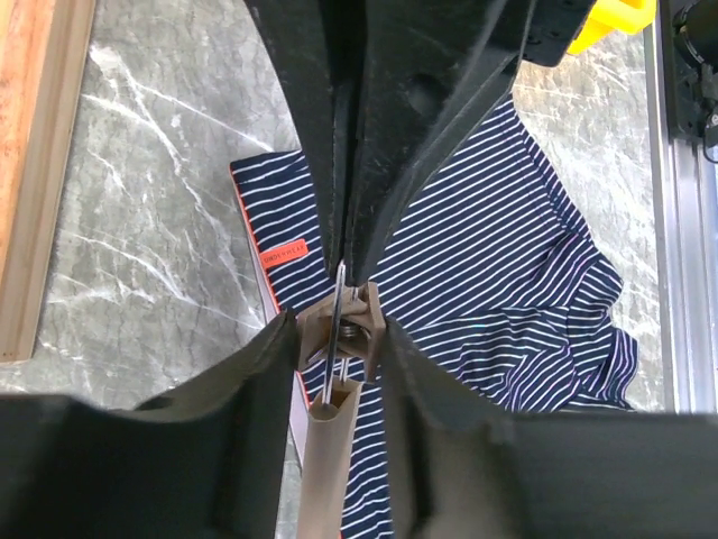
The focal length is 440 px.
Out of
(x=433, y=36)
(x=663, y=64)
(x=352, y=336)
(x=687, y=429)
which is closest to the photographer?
(x=687, y=429)

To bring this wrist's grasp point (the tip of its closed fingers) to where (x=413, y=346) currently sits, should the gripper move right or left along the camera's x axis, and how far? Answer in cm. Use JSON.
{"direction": "right", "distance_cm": 2.0}

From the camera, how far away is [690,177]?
397 millimetres

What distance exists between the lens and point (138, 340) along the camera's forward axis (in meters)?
0.243

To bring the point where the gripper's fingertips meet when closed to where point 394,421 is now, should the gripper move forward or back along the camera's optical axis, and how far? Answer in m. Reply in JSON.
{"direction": "back", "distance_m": 0.056}

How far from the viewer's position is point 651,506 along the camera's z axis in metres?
0.029

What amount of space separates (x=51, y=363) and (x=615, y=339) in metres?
0.366

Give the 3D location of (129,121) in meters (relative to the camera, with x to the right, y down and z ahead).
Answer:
(-0.135, -0.089, 0.258)

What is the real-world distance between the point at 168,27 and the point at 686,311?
452 mm

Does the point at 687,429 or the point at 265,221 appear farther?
the point at 265,221

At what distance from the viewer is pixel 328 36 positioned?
7.5 cm

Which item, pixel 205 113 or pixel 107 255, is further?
pixel 205 113

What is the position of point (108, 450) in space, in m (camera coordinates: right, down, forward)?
(-0.025, 0.018, 0.043)

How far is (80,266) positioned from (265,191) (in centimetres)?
11.0

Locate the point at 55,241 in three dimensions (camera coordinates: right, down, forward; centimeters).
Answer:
(-16.5, -1.7, 23.7)

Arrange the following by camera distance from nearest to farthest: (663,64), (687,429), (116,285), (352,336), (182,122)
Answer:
1. (687,429)
2. (352,336)
3. (116,285)
4. (182,122)
5. (663,64)

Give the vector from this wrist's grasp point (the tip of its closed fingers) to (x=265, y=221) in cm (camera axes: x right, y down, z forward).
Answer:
(-4.9, -4.8, 11.5)

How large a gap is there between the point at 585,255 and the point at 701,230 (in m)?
0.158

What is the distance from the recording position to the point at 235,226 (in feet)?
0.878

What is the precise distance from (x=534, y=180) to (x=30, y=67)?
1.049 ft

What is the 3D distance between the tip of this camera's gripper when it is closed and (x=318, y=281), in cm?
12.6

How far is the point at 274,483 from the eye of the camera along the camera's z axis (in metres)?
0.109

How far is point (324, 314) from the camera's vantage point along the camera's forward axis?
0.143m

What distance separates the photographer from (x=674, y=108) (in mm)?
392

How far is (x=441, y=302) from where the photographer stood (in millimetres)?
297

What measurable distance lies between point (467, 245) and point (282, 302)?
0.137m
